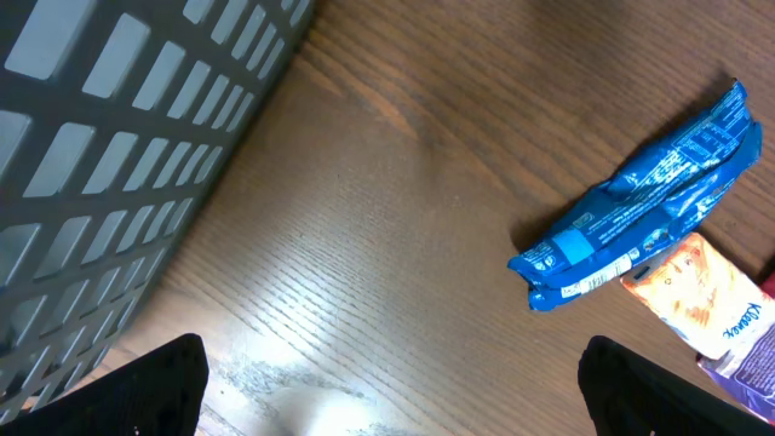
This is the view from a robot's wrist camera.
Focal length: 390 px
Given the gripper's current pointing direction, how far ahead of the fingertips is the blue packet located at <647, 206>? 16.3 centimeters
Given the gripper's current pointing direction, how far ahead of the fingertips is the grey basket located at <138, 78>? 6.9 centimeters
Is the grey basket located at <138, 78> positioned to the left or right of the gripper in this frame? left
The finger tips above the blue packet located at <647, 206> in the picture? no
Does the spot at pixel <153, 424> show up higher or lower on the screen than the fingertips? lower
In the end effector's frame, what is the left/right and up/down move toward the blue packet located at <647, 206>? 16.9 centimeters to the right / 3.3 centimeters down
